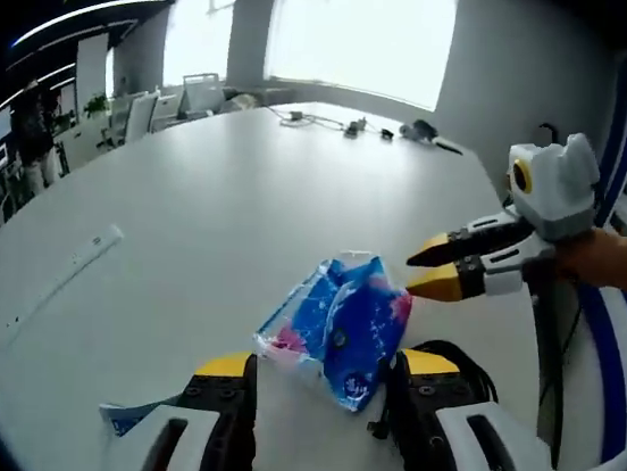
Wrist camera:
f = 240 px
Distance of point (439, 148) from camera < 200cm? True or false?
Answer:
True.
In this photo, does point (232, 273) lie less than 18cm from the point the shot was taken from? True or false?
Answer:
False.
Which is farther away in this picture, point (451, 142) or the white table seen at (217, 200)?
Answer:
point (451, 142)
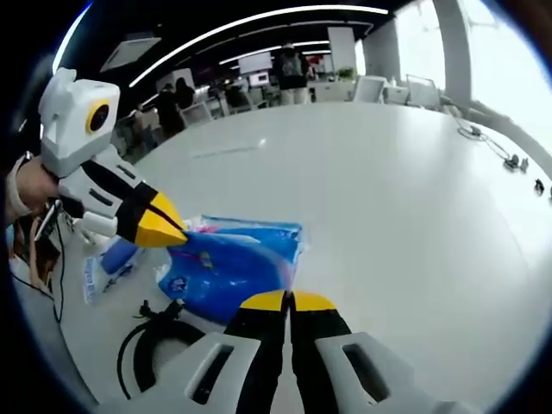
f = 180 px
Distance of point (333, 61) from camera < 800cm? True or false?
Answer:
True.
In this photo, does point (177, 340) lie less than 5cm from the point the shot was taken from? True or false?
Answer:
False.
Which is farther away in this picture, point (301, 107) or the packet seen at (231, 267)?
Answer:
point (301, 107)
